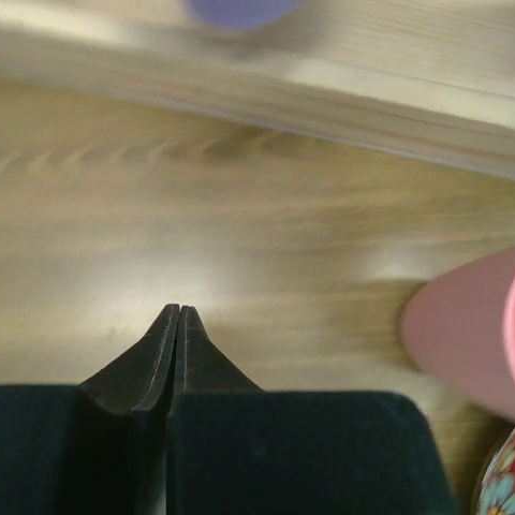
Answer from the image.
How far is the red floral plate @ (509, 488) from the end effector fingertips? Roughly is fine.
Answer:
I estimate 20 cm.
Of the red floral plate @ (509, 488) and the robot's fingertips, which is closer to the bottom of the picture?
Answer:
The red floral plate @ (509, 488) is nearer the bottom of the picture than the robot's fingertips.
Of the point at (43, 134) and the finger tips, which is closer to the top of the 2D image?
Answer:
The point at (43, 134) is closer to the top edge than the finger tips.
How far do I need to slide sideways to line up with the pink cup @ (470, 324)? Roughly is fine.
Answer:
Just about 11 cm to the right.
